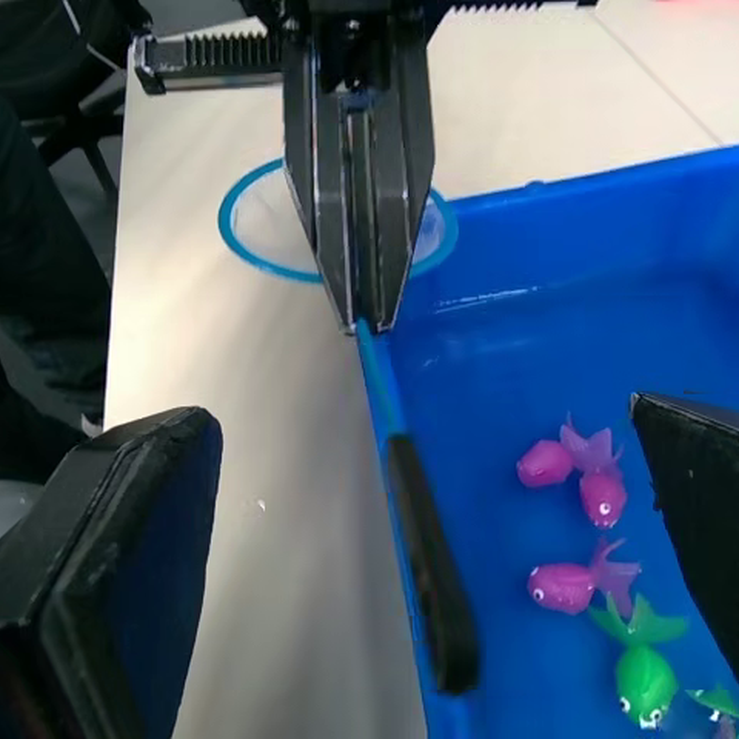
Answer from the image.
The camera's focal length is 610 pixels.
gripper aperture needed for the pink fish at [547, 462], in centimetres?
Answer:
2.2 centimeters
Is the pink fish at [547, 462] or the toy fish at [564, 588] the nearer one?
Answer:
the toy fish
Estimate the distance that separates the pink fish at [547, 462] and the green fish at [645, 678]. (Unit: centimetres)
Answer:
8.3 centimeters
